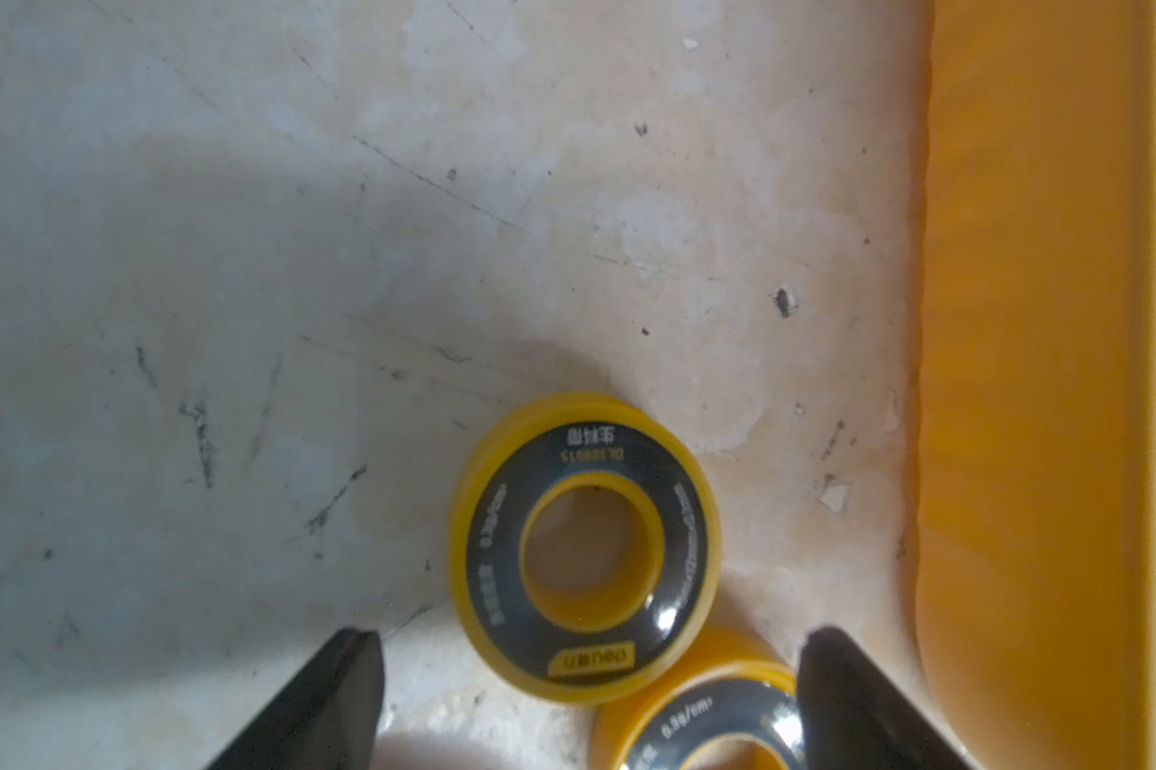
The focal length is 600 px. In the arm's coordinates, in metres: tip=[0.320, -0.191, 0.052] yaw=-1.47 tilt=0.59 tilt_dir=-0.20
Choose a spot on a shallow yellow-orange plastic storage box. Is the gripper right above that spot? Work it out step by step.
Shallow yellow-orange plastic storage box: at (1009, 243)
Going straight down, the gripper lands at: (578, 592)
Gap right in the image ≈ 0.078 m
Gap up in the image ≈ 0.064 m
Image right, in the arm's axes = (cos(yaw), sin(yaw)) = (cos(-1.47), sin(-1.47)) = (0.101, -0.995)
Image up, in the arm's axes = (-sin(yaw), cos(yaw)) = (0.995, 0.101)
Move = gap right × image right + gap up × image up = 0.078 × (0.101, -0.995) + 0.064 × (0.995, 0.101) = (0.072, -0.071) m
Goal = tip + move = (0.320, -0.191) + (0.072, -0.071) = (0.392, -0.262) m
Distance to move = √(0.072² + (-0.071)²) = 0.101 m
Lined up (within 0.02 m)? 0.101 ≥ 0.02, so no
